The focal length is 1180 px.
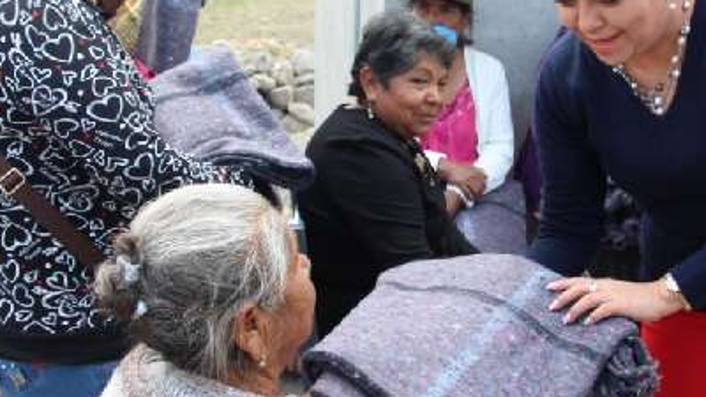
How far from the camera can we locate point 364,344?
1999 millimetres

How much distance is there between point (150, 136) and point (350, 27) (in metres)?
3.17

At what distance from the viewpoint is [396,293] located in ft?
7.11

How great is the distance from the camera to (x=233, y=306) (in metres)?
1.88

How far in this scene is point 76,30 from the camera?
231cm

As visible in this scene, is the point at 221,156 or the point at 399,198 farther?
the point at 399,198

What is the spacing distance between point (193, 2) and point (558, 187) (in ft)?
4.06

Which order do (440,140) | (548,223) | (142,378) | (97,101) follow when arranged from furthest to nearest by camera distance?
(440,140), (548,223), (97,101), (142,378)

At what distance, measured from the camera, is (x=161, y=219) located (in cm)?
191

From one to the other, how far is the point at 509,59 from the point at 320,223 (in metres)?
2.04

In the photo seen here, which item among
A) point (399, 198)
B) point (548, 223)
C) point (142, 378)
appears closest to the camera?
point (142, 378)

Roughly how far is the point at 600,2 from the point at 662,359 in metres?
0.94

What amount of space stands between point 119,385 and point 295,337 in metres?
0.30

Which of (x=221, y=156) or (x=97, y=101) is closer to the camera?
(x=97, y=101)

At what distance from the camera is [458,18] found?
469 cm

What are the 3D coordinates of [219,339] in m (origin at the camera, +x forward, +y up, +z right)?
(1.87, -0.22, -0.21)

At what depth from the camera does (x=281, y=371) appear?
205cm

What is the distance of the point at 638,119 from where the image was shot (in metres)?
2.41

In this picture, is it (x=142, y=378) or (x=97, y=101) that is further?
(x=97, y=101)

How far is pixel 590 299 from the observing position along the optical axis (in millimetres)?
2166

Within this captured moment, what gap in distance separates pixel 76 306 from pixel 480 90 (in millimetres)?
2594

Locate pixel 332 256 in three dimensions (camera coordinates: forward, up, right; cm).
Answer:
(336, -16, -6)

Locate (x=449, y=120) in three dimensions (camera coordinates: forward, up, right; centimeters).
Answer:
(462, 30, 38)
